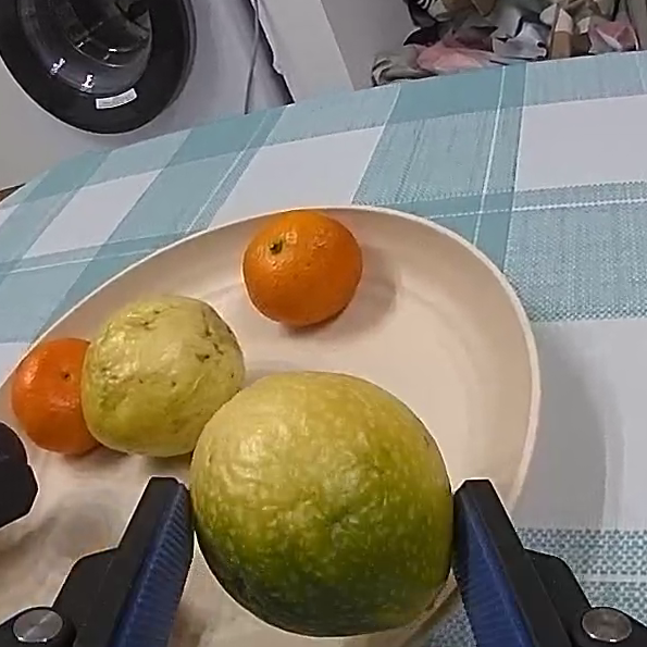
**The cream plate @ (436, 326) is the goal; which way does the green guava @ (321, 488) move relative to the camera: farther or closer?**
farther

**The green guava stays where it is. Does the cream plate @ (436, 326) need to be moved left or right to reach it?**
left

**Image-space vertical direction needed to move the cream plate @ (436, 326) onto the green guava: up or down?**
down

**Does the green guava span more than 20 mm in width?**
Yes

